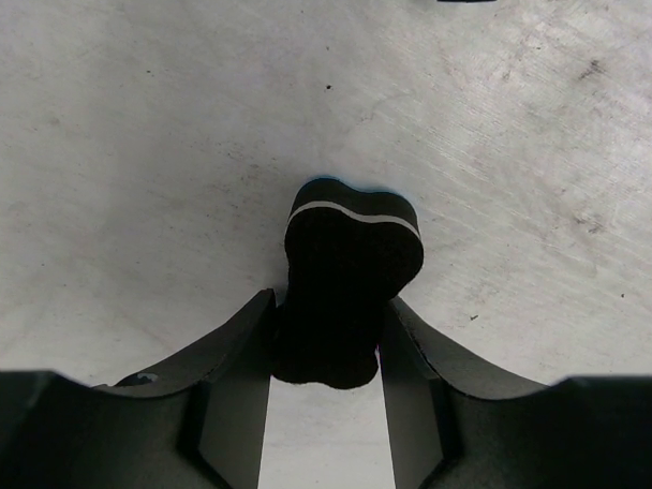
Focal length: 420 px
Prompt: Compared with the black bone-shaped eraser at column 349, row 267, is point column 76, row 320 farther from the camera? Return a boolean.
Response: True

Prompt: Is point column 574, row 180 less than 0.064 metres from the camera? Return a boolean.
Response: False

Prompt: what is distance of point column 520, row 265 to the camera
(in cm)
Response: 14.5

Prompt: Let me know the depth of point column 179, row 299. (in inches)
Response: 6.1

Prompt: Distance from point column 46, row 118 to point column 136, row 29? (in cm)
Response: 3.8

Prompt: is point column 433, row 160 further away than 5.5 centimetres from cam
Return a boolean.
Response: True

